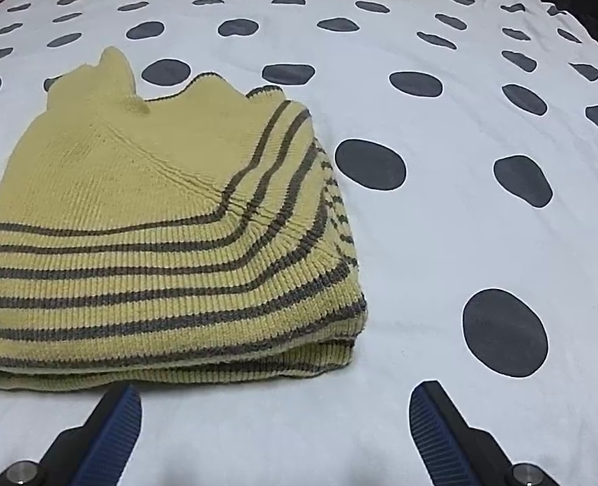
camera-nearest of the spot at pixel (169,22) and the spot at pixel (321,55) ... The spot at pixel (321,55).
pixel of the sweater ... (161,246)
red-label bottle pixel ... No red-label bottle in view.
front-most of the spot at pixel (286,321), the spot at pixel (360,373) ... The spot at pixel (286,321).
